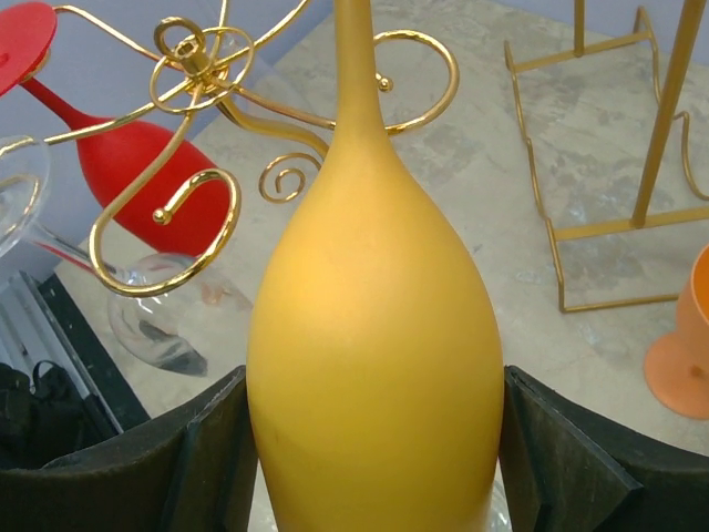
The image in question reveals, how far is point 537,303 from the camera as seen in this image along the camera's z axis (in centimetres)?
45.1

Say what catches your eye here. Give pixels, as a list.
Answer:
- yellow wine glass (374, 277)

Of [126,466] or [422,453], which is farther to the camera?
[422,453]

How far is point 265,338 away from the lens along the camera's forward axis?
0.11 m

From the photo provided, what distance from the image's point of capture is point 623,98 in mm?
526

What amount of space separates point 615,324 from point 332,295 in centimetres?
40.2

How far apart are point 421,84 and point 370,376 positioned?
612 millimetres

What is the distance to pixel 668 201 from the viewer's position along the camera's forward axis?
1.487 ft

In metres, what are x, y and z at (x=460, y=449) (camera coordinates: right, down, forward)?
(0.023, 0.041, 0.104)

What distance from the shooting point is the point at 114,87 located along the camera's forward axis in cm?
66.7

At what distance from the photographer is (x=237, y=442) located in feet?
0.34

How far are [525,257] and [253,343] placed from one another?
0.42m

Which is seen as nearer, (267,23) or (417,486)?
(417,486)

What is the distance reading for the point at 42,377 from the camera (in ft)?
1.96

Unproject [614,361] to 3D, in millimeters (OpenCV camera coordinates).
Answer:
(228, 84, 404)

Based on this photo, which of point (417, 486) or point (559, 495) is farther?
point (417, 486)

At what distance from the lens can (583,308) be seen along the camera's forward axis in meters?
0.43

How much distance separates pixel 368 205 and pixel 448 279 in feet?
0.08
